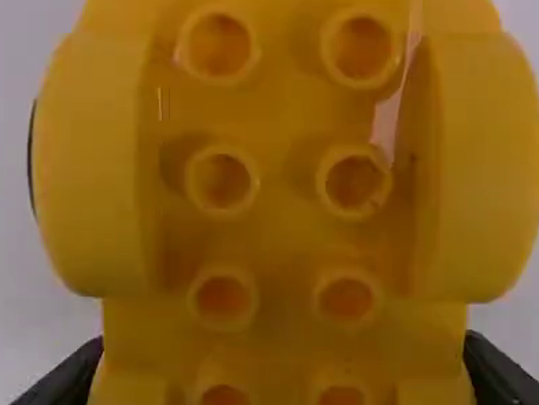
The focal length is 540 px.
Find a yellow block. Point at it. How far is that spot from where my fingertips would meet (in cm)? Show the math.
Where the fingertips would meet: at (283, 364), depth ≈ 9.5 cm
Yellow block: at (283, 192), depth ≈ 7.0 cm
Forward = object depth − fingertip depth = 7.0 − 9.5 = -2.5 cm
Right of the fingertips ≈ 0.0 cm
Down from the fingertips ≈ -3.1 cm
Distance = √(forward² + right² + down²) = √((-2.5)² + 0.0² + (-3.1)²) = 4.0 cm
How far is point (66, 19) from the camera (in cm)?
12.6
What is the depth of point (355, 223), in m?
0.071
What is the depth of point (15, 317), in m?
0.146
